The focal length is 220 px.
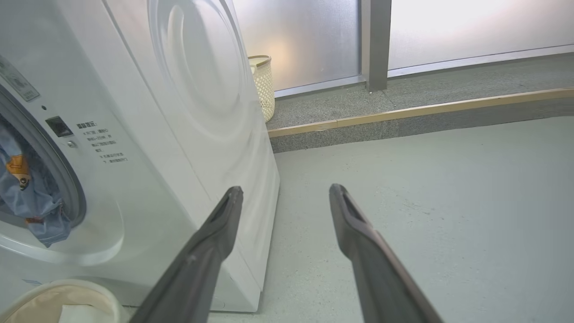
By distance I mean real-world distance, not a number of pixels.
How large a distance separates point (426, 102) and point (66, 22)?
1.07m

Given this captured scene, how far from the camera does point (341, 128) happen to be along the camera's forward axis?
37.87 inches

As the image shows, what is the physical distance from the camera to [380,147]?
0.93m

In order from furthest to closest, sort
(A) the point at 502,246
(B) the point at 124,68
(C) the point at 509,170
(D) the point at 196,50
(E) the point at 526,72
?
(E) the point at 526,72 > (C) the point at 509,170 > (A) the point at 502,246 > (D) the point at 196,50 > (B) the point at 124,68

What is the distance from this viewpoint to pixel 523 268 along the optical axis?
18.28 inches

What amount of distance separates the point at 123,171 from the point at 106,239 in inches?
8.42

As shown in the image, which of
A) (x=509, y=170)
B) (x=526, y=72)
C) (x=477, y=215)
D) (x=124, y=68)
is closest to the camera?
(x=124, y=68)

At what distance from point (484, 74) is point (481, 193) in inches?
28.24

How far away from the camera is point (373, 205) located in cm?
69.7

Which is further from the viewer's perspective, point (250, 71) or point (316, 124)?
point (316, 124)

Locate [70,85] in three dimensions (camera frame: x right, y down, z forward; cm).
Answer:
(-18.8, -6.6, 18.7)

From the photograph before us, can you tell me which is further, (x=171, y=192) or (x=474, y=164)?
(x=474, y=164)

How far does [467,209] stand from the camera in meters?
0.62

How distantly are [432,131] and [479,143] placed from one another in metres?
0.17

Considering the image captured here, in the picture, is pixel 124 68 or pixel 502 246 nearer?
pixel 124 68

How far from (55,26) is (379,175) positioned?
0.84 m

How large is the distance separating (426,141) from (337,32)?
64.6 cm

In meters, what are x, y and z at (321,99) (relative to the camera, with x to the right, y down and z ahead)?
(0.189, -0.318, 1.145)

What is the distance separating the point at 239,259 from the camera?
42.1cm

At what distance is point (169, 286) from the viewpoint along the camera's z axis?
0.197ft

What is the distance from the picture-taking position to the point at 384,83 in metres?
1.07

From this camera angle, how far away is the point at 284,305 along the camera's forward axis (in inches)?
19.87

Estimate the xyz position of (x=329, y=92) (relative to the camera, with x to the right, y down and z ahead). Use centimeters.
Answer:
(23.8, -36.4, 117.0)
